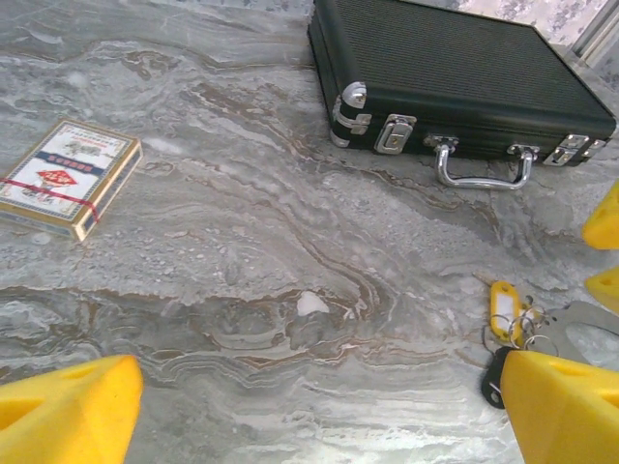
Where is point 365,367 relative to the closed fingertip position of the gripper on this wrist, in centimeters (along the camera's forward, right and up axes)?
(14.7, 3.1, -5.1)

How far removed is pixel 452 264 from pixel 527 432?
23.1 centimetres

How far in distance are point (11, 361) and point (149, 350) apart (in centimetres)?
6.8

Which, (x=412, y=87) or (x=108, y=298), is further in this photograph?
(x=412, y=87)

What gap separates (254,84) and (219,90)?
0.130 feet

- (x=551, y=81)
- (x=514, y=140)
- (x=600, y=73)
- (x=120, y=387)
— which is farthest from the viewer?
(x=600, y=73)

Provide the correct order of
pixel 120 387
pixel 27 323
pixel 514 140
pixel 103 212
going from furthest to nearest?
pixel 514 140
pixel 103 212
pixel 27 323
pixel 120 387

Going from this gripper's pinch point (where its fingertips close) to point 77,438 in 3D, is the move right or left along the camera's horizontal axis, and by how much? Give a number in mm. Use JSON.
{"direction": "left", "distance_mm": 46}

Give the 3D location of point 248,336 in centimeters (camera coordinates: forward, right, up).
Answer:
(23.5, -4.1, -6.4)

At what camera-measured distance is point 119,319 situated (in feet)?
0.733

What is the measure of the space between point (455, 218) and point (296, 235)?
148 mm

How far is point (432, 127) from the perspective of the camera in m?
0.340

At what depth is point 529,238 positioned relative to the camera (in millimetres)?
344

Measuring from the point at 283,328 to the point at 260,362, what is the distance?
26 mm

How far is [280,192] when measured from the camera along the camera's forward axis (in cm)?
30.9

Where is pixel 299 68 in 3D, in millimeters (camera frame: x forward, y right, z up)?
(424, -17, 184)

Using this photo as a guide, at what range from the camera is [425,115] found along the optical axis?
0.330 metres

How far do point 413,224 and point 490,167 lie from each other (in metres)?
0.138

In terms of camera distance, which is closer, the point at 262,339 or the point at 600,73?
the point at 262,339

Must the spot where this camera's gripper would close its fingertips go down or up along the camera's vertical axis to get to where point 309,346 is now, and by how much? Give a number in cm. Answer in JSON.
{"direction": "down", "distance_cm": 3.7}

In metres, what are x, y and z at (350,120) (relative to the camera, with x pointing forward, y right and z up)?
(0.323, 0.031, 0.096)

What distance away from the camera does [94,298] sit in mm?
227

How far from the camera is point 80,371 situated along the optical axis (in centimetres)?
8.2

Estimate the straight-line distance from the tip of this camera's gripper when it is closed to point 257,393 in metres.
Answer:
0.141

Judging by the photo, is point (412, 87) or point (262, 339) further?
point (412, 87)

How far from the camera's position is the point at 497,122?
1.138ft

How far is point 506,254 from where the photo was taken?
0.326 m
